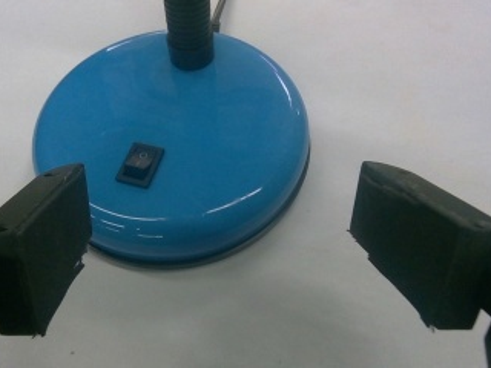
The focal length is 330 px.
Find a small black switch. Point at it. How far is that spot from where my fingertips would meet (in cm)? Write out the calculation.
Where the fingertips would meet: at (223, 203), depth ≈ 11.2 cm
Small black switch: at (137, 169), depth ≈ 14.1 cm
Ahead = object depth - fingertip depth = 14.1 - 11.2 = 2.9 cm
Right of the fingertips ≈ -3.4 cm
Down from the fingertips ≈ -1.3 cm
Straight-line distance = sqrt(ahead^2 + right^2 + down^2) = sqrt(2.9^2 + (-3.4)^2 + (-1.3)^2) = 4.7 cm
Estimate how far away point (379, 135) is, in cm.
17.9
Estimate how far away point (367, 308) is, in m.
0.134
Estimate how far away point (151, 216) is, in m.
0.134
